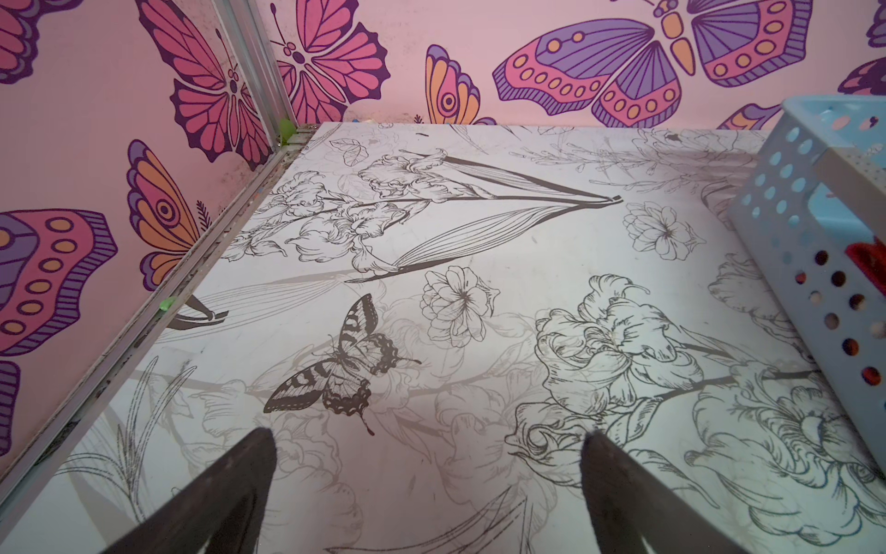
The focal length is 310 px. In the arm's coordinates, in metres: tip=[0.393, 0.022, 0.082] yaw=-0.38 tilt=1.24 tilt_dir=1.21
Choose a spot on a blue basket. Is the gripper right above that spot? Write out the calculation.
Blue basket: pixel (782, 224)
Going straight down, the gripper lands at: (436, 495)
Gap right in the image ~ 0.221 m
Gap up in the image ~ 0.125 m
Image right, in the arm's axes = (cos(yaw), sin(yaw)) = (cos(-0.38), sin(-0.38)) = (0.929, -0.371)
Image up, in the arm's axes = (-sin(yaw), cos(yaw)) = (0.371, 0.929)
Move = gap right * image right + gap up * image up = 0.221 * (0.929, -0.371) + 0.125 * (0.371, 0.929) = (0.252, 0.034) m
New position = tip + move = (0.393, 0.022) + (0.252, 0.034) = (0.645, 0.056) m
Length of the move = sqrt(0.252**2 + 0.034**2) = 0.254 m
Lined up (within 0.02 m)? 0.254 >= 0.02, so no
